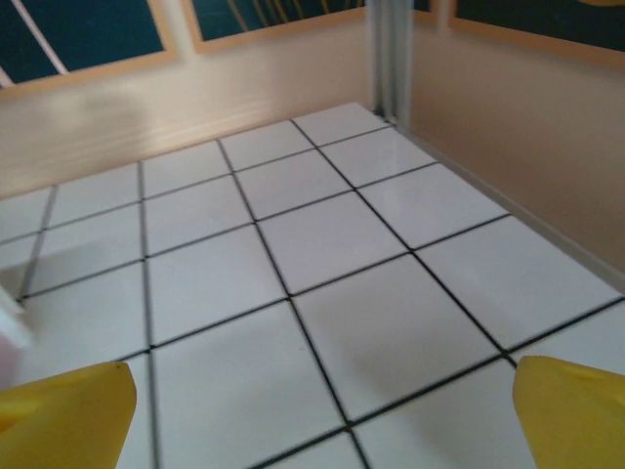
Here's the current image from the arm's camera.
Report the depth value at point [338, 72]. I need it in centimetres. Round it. 51
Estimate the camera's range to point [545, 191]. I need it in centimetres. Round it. 36
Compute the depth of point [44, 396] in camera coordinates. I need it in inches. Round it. 3
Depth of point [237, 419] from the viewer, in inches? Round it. 8
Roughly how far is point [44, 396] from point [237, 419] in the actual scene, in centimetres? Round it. 16
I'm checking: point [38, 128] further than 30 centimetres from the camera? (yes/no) yes
